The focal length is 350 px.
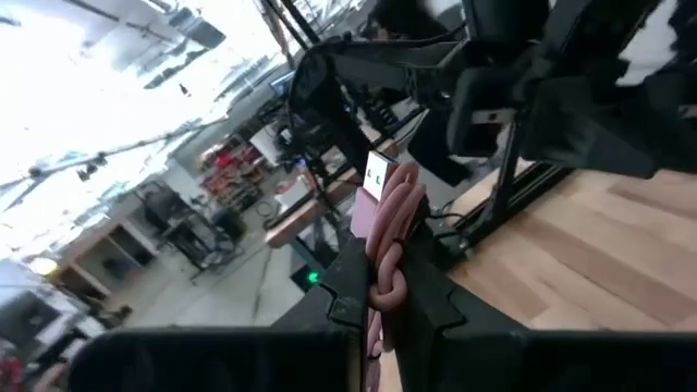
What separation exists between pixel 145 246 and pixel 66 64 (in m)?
2.617

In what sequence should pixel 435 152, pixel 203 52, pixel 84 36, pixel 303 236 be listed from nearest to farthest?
pixel 303 236, pixel 435 152, pixel 84 36, pixel 203 52

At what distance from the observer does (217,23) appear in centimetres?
471.4

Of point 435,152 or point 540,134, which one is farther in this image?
point 435,152

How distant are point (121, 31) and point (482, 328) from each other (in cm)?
538.4

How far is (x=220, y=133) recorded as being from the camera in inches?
210.49

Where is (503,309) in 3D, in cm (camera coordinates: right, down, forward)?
(21.5, 15.6, 49.4)

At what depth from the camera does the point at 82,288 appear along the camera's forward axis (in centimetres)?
447.1

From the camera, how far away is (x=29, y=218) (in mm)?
4324

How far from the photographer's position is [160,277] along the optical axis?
208.87 inches

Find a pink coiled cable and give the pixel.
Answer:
[389,235]

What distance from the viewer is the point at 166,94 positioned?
502.4 cm

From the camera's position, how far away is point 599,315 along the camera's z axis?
40.1cm

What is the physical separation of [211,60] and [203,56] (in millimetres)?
125

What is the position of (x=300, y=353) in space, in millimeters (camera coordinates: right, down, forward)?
(-5, 15, 34)

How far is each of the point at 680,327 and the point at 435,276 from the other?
41.6 cm

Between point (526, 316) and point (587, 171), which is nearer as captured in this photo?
point (526, 316)

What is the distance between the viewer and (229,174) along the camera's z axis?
17.968 feet
